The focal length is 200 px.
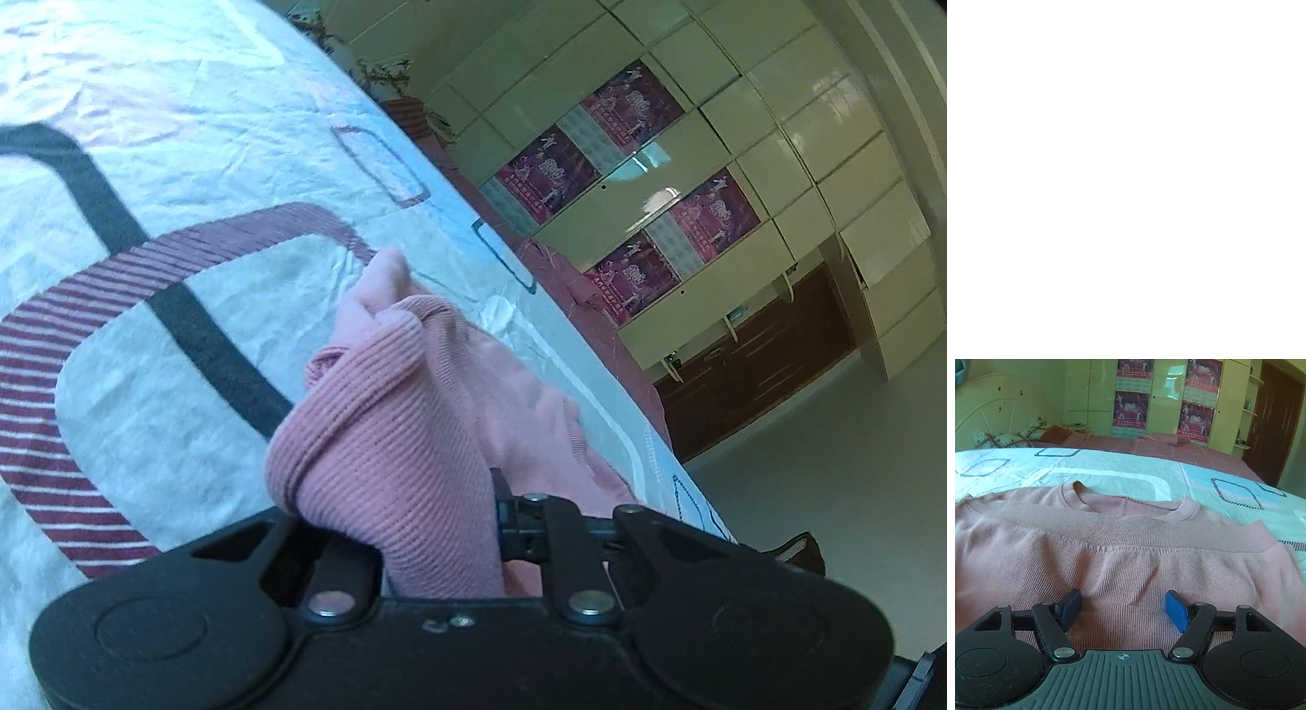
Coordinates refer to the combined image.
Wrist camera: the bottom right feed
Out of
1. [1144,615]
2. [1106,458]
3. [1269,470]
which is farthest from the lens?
[1269,470]

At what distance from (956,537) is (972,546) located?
3.6 cm

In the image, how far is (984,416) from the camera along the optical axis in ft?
2.76

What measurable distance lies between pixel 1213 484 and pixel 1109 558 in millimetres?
299

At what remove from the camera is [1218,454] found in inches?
59.08

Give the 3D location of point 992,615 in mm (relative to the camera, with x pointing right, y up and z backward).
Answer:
(-61, -35, -68)

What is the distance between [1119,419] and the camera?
2048 mm

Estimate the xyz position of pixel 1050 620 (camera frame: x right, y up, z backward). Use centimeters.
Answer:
(-3.3, -3.5, -7.3)

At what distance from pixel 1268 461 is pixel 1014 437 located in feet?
10.72

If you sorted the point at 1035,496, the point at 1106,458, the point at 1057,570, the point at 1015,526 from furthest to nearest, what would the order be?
the point at 1106,458 → the point at 1035,496 → the point at 1015,526 → the point at 1057,570

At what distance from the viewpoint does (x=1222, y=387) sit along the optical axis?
162.4cm

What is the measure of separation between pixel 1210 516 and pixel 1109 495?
142 mm

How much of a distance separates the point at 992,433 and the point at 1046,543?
133.6 centimetres

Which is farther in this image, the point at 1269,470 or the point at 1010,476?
the point at 1269,470

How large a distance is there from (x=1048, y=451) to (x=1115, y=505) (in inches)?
12.11

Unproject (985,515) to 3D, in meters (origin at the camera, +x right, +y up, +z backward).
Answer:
(-0.179, 0.026, -0.202)

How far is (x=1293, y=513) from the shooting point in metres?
0.34

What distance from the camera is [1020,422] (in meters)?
1.24

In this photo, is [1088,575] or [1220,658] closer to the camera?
[1220,658]

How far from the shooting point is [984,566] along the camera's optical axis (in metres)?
0.15

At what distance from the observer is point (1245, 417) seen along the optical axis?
2.06 meters

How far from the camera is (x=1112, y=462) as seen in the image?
0.39 meters

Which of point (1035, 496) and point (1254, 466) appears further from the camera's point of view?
point (1254, 466)
